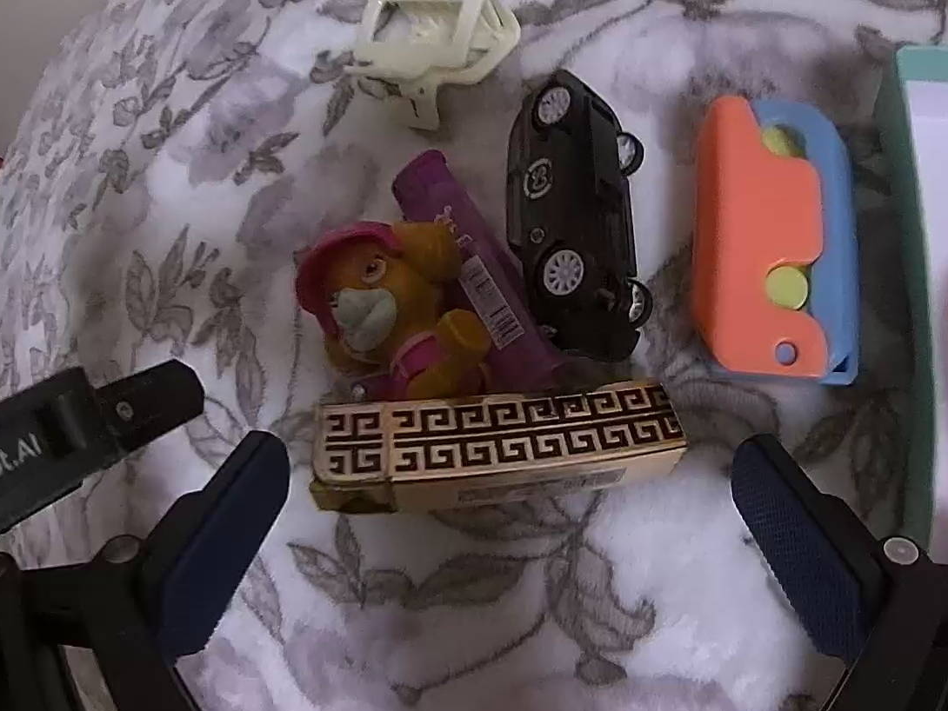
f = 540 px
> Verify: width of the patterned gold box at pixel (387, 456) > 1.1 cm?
yes
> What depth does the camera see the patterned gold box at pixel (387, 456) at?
About 100 mm.
